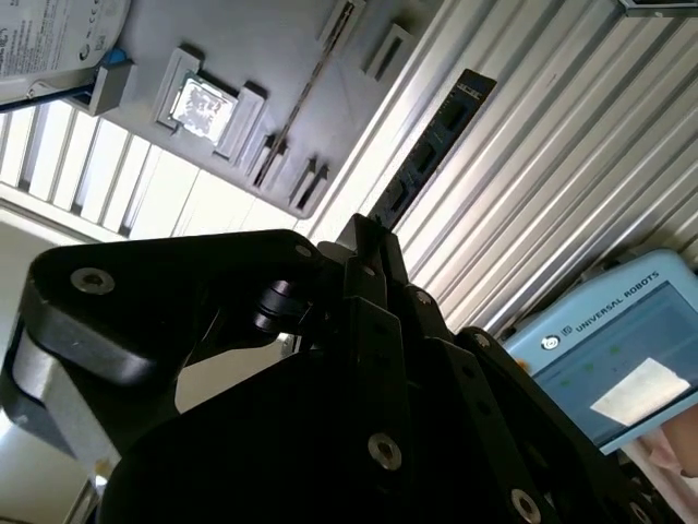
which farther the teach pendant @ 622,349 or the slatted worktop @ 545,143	teach pendant
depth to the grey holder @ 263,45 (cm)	29
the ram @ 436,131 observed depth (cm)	14
